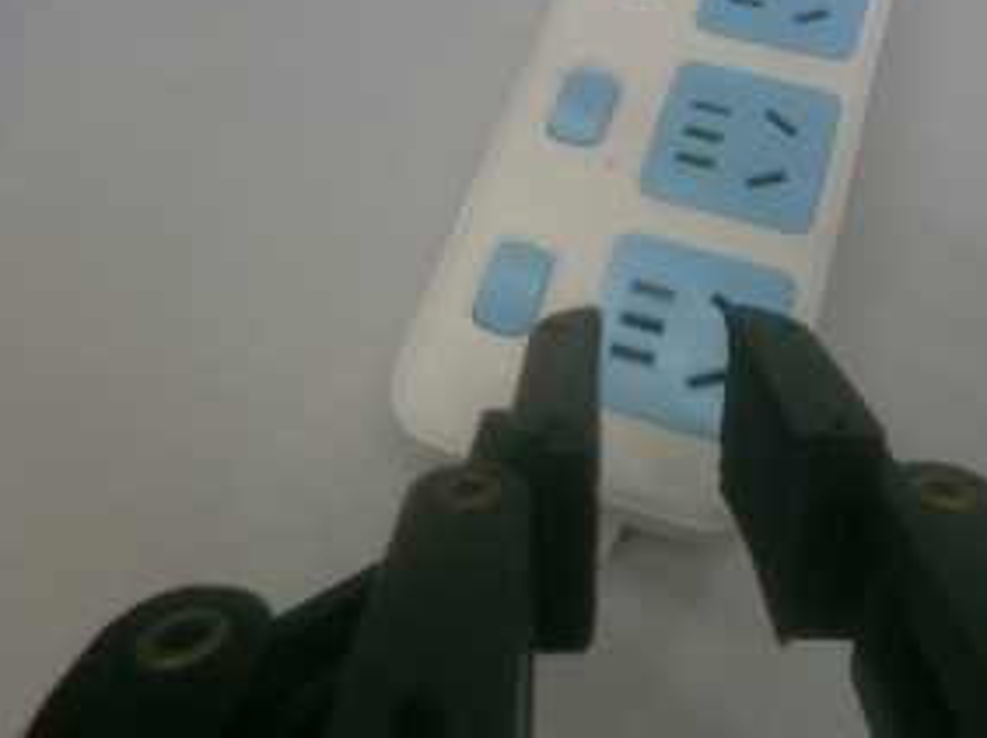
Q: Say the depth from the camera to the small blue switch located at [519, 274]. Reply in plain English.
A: It's 14.3 centimetres away.
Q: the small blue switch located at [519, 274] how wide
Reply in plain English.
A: About 1.1 centimetres.
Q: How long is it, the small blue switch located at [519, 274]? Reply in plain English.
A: It measures roughly 1.8 centimetres.
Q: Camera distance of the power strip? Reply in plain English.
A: I'd say 14.7 centimetres.
